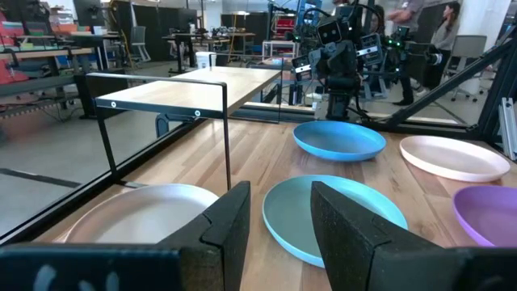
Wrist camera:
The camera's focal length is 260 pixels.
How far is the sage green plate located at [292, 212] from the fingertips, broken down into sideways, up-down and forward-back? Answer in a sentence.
The arm brings its fingertips to the sage green plate located at [292, 212] by translating the gripper 0.035 meters to the right, 0.158 meters down and 0.222 meters forward.
